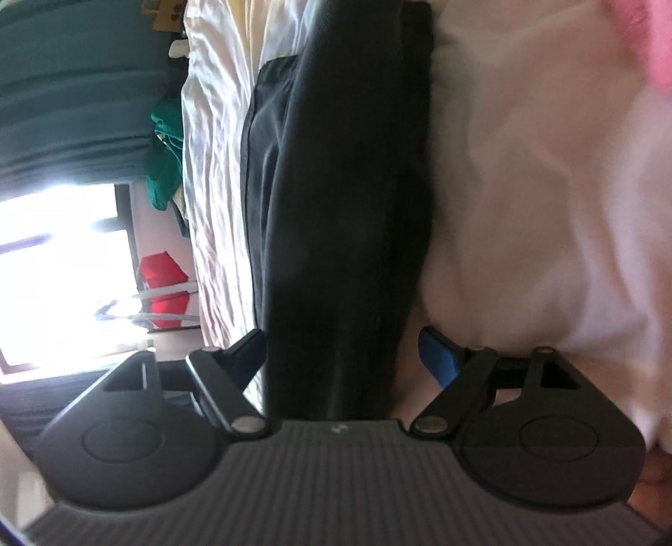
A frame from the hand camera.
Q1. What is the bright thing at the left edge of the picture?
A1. A window

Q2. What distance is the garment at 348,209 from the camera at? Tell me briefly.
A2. From the lens, the garment at 348,209 is about 11.4 centimetres away.

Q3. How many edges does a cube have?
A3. A cube has twelve edges.

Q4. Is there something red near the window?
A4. Yes, there is a red object beside the window.

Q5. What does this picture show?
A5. A gripper reaches toward a folded dark cloth lying on pale, wrinkled fabric in a sideways view of a room with a bright window.

